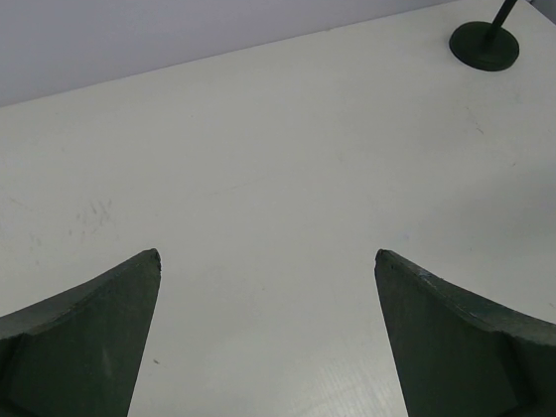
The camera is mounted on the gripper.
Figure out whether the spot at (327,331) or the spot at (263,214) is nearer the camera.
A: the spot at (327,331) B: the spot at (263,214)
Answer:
A
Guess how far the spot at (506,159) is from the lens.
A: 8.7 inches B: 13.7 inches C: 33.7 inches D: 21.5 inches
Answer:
D
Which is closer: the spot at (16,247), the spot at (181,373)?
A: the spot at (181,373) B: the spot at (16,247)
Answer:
A
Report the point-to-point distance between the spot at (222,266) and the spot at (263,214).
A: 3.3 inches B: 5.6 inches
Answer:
A
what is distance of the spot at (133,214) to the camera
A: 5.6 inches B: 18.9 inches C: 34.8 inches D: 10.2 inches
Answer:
B
